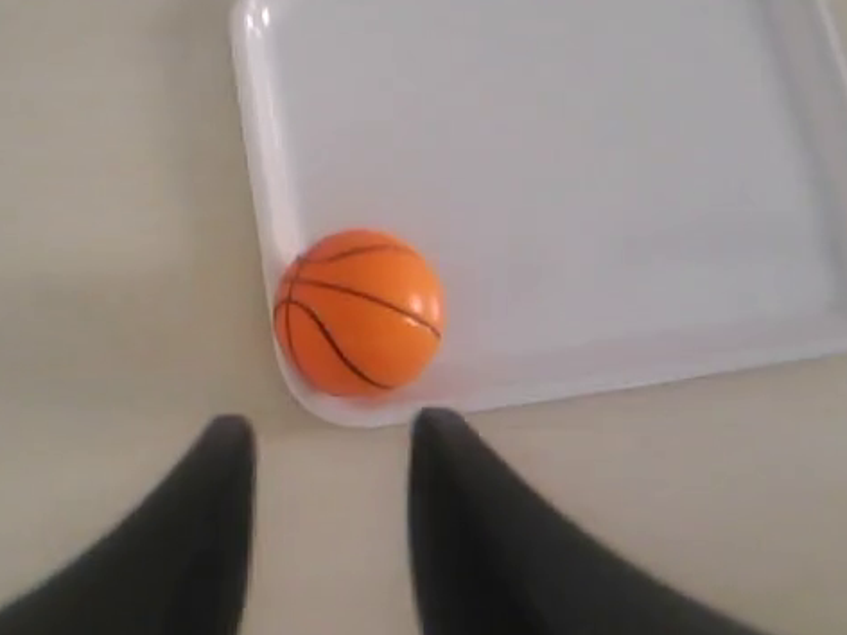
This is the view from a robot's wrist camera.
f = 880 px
What is the depth value of the white tray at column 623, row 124 in millimetres?
Answer:
~370 mm
In this image, how far are the gripper's fingertips from the orange ball in millimetres?
Answer:
~163 mm
I'd like to know the vertical offset, gripper frame, from my fingers' line to the white tray. Use millimetres.
Answer:
Up: 3 mm
For the next grasp on the white tray, shift left or shift right?
Answer:
Right
